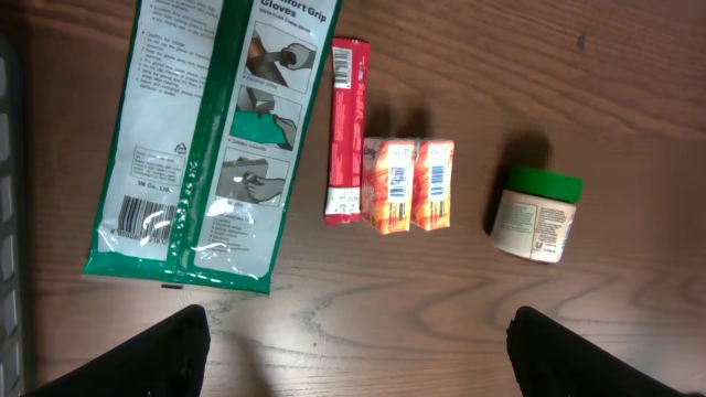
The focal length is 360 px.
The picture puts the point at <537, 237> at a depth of 321 mm.
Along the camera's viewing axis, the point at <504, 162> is 370 mm out.
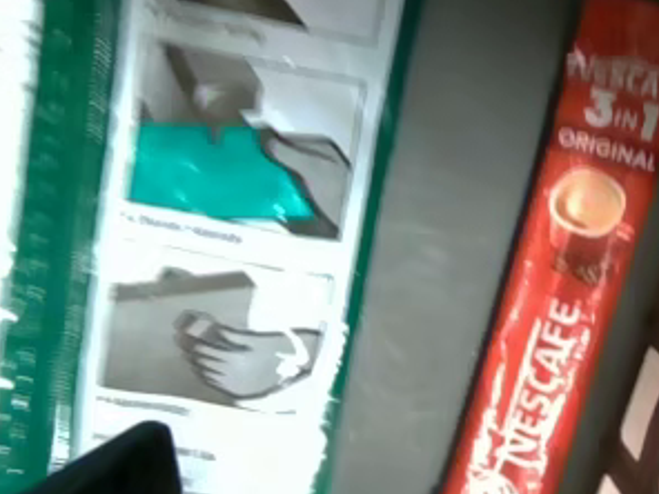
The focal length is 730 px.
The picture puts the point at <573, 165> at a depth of 173 mm.
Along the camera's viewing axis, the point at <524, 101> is 175 mm out.
